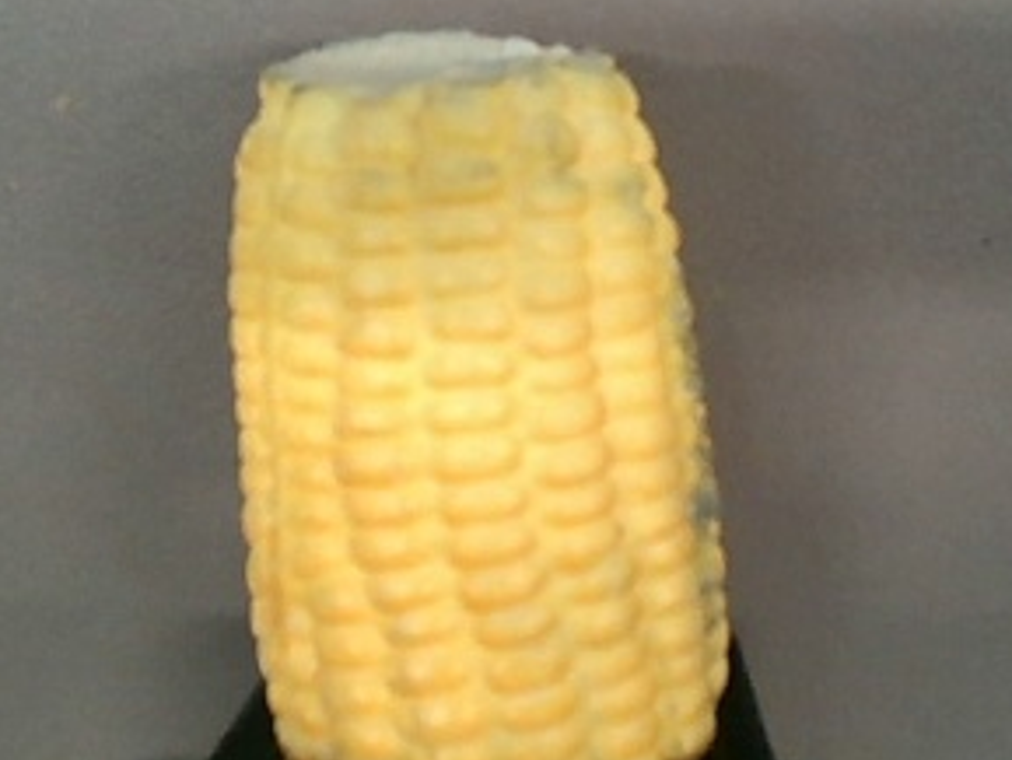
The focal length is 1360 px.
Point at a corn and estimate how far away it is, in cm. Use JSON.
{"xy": [481, 509], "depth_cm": 11.8}
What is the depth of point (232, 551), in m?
0.156
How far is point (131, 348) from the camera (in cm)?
15.0
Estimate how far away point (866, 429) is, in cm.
15.2
